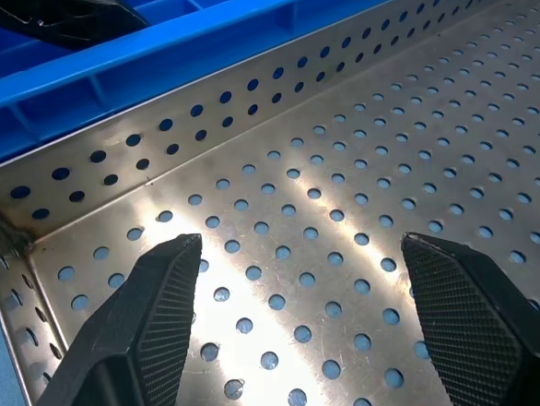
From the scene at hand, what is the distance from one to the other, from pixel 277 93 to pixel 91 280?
12.8 centimetres

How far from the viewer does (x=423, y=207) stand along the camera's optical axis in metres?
0.18

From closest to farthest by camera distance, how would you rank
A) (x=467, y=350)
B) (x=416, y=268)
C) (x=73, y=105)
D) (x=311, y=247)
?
(x=467, y=350), (x=416, y=268), (x=73, y=105), (x=311, y=247)

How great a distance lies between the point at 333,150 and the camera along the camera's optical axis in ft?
0.63

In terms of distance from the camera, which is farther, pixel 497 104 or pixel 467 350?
pixel 497 104

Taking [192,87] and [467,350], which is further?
[192,87]

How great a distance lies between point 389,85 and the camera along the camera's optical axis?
0.737 feet

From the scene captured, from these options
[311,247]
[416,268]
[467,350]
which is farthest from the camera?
[311,247]

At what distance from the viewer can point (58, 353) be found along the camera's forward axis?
122 millimetres

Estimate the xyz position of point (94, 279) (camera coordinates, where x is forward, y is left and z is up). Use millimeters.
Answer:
(147, 73, -31)

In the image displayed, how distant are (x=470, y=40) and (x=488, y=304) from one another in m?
0.25

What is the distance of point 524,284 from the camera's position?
0.15m

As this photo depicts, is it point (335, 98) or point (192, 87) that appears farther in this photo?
point (335, 98)

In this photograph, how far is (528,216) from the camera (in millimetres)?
175

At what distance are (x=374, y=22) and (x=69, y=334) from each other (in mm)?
214

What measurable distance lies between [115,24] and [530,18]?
0.29 meters

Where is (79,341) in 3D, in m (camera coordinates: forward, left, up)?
(0.059, 0.032, -0.023)

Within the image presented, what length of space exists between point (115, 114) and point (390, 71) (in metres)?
0.17

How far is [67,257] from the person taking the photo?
152 mm

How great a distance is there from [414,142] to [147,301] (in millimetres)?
174

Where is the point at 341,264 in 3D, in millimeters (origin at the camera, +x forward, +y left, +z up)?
(158, -31, -26)

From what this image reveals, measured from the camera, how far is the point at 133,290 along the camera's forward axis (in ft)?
0.23

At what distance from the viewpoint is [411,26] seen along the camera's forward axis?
23.1 centimetres
